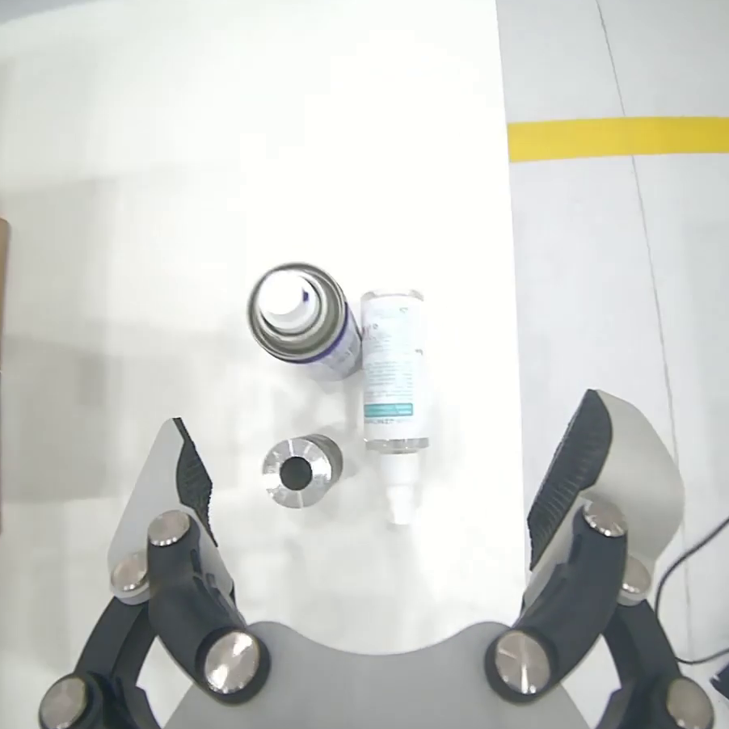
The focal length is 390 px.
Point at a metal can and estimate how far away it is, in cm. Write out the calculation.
Location: (298, 312)
Edge pixels: (259, 344), (348, 305)
Span in pixels = sqrt((348 - 259)**2 + (344 - 305)**2) = 97 px
Physical span ~ 4.3 cm
Depth = focal length * physical span / span in pixels = 390 * 4.3 / 97 = 17.3 cm
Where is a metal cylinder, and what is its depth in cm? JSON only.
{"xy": [301, 469], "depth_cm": 21.6}
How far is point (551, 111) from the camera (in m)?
0.911
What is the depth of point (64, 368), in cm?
27.1
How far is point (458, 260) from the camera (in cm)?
26.7
